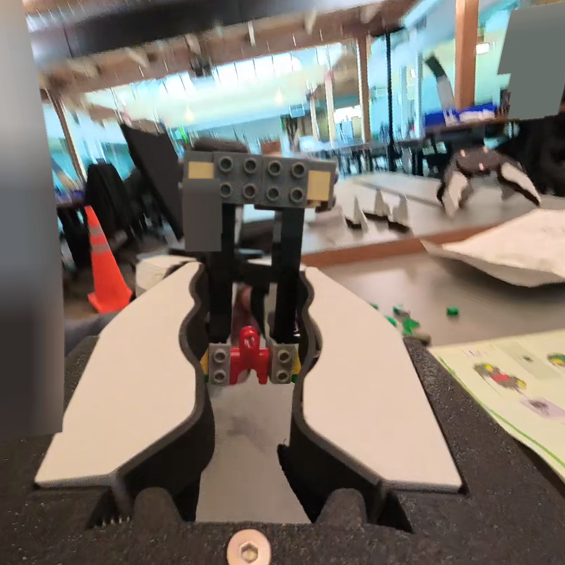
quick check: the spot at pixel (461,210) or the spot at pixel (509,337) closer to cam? spot at pixel (509,337)
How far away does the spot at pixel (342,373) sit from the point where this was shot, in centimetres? 8.3
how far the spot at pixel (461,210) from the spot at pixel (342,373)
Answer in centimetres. 75.5
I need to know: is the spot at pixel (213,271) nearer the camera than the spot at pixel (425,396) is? no
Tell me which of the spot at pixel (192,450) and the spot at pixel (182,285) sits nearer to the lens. spot at pixel (192,450)
